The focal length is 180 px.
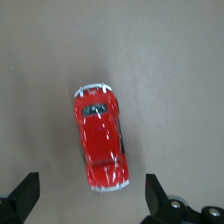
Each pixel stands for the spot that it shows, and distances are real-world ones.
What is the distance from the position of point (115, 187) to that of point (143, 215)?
0.072 m

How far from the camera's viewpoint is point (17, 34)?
0.631ft

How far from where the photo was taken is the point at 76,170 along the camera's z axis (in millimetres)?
212

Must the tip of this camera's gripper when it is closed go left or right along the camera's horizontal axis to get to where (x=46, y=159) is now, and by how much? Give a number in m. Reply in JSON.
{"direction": "left", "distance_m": 0.061}

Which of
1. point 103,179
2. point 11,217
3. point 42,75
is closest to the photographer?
point 11,217

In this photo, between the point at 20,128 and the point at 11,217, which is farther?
the point at 20,128

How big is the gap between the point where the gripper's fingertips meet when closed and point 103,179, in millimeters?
18

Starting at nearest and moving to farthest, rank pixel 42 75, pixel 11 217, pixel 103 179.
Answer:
pixel 11 217
pixel 103 179
pixel 42 75

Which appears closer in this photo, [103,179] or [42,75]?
[103,179]

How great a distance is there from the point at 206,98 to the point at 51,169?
19.7 cm

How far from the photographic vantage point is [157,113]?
20.8 centimetres

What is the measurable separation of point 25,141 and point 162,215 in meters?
0.170

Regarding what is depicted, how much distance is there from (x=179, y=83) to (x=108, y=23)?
10.2 centimetres

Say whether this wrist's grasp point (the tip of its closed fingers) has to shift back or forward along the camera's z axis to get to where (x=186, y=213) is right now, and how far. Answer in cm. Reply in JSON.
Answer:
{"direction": "back", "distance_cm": 6.2}

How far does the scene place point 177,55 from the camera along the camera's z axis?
20.2cm

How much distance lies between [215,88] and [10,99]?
23.3 cm

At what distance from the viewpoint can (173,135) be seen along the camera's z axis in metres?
0.211

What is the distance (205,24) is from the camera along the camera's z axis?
0.199m

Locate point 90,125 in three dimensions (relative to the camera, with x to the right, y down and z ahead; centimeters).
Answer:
(-2.1, 1.3, 17.2)

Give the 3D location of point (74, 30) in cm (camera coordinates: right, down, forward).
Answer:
(-4.0, -8.9, 19.4)

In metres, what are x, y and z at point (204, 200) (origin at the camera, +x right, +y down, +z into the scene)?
(0.114, 0.108, 0.222)

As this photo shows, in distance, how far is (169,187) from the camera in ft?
0.716

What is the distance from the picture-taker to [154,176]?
141mm

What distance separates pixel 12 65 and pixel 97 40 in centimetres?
9.8

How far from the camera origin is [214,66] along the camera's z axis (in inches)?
8.05

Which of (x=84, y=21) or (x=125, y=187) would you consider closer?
(x=84, y=21)

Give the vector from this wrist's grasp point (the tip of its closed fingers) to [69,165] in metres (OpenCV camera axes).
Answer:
(-0.034, 0.003, 0.048)
